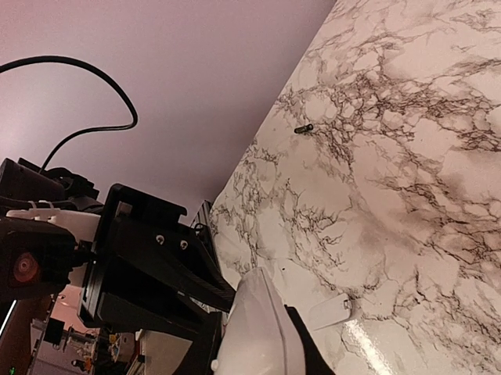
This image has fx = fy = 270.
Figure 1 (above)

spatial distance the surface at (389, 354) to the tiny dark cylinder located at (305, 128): 0.363 m.
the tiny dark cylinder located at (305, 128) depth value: 0.447 m.
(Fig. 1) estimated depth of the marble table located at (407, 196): 0.231 m.
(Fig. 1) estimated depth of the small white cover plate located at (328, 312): 0.254 m.
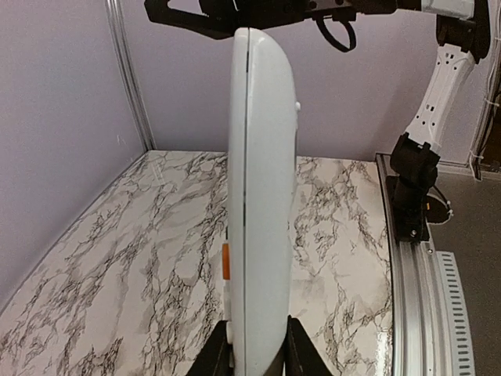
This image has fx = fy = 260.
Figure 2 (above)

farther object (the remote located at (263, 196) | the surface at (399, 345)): The surface at (399, 345).
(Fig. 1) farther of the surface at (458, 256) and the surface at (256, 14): The surface at (256, 14).
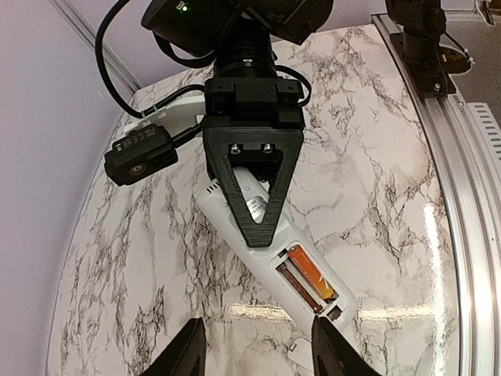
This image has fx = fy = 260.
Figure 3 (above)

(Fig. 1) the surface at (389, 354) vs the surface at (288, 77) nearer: The surface at (389, 354).
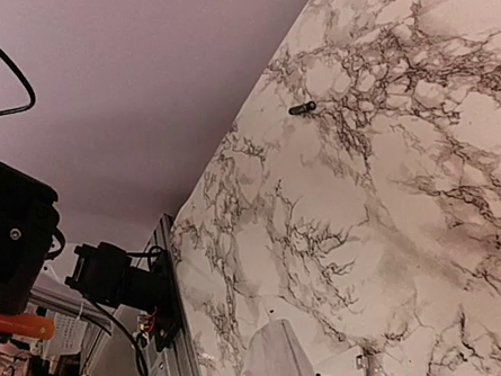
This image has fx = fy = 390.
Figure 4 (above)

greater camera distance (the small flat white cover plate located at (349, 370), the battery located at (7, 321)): The small flat white cover plate.
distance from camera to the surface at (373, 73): 0.371 m.
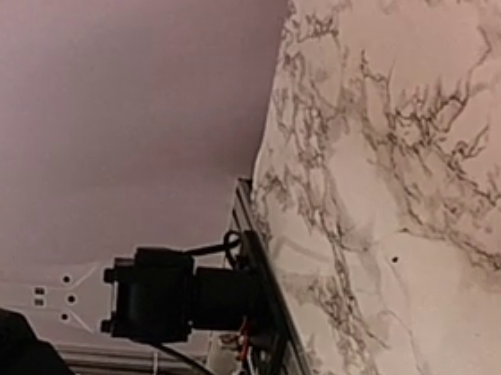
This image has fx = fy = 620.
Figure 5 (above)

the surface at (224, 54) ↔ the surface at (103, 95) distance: 0.152 m.
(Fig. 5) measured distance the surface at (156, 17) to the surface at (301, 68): 0.220 m.
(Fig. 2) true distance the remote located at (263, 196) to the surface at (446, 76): 0.457 m.
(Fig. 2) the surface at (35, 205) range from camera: 0.477 m.
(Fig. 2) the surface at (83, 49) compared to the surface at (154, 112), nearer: The surface at (83, 49).
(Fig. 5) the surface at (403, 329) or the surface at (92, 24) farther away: The surface at (92, 24).
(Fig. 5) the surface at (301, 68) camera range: 0.554 m.
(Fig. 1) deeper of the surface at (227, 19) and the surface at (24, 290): The surface at (227, 19).
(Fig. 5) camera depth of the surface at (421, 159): 0.312 m.
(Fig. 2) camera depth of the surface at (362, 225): 0.469 m.
